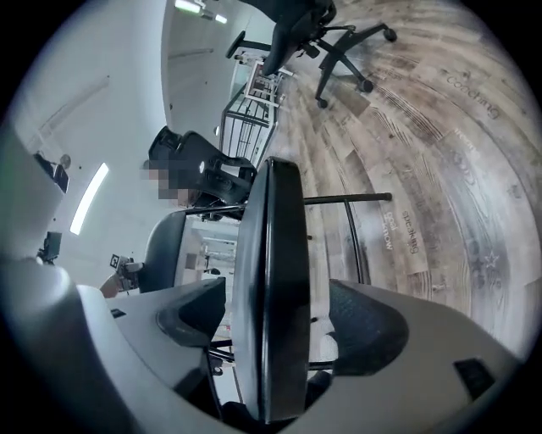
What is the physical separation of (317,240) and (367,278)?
337 millimetres

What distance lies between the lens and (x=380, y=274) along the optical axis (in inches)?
12.41

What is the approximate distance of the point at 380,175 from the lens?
36.7 cm

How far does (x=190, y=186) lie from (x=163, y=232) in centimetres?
55.0

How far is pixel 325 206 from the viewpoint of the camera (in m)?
0.645

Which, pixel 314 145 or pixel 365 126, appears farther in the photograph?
pixel 314 145

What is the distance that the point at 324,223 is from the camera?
0.633m

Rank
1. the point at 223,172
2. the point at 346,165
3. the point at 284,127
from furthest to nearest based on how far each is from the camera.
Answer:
the point at 284,127 → the point at 223,172 → the point at 346,165

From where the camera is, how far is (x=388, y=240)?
0.317 meters

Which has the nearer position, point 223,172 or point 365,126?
point 365,126

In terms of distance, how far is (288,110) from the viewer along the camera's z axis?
1.488 meters

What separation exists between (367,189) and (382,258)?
255 millimetres

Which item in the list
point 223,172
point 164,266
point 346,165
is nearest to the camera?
point 164,266

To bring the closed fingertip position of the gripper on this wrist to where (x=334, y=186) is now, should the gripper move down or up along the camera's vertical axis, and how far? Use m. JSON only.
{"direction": "up", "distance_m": 0.198}

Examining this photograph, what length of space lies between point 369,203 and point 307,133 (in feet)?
2.653

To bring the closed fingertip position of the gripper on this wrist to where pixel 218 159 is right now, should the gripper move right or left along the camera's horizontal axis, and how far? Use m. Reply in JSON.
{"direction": "left", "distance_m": 0.461}

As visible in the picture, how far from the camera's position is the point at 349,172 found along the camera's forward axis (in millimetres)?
510

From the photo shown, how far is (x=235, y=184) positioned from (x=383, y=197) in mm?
1011

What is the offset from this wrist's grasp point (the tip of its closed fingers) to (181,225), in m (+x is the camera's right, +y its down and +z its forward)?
(-0.343, -0.016, 0.314)

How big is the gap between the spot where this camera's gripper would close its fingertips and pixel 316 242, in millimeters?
617

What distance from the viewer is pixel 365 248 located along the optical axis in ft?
1.280

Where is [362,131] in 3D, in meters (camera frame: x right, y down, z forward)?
(0.390, -0.375, 0.441)

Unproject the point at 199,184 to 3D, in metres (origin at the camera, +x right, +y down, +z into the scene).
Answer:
(-0.576, -0.244, 0.888)

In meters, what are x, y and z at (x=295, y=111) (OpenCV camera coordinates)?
(0.248, -1.199, 1.214)

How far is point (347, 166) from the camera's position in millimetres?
521

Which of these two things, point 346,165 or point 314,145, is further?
point 314,145

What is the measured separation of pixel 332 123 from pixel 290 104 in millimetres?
1326
